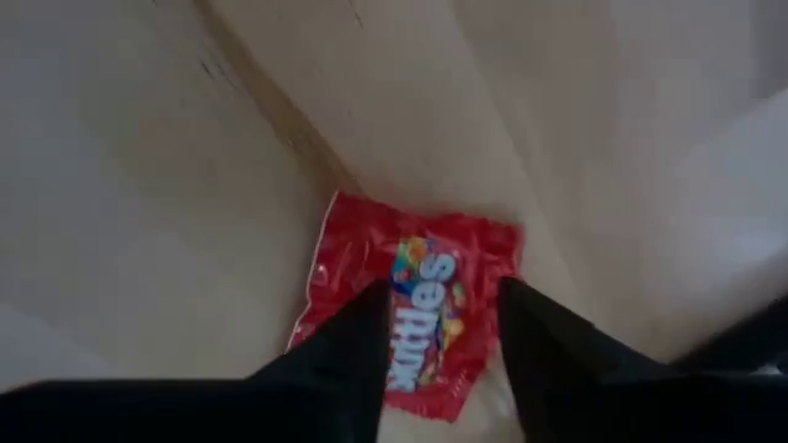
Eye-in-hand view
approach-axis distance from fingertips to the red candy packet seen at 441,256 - 0.014 metres
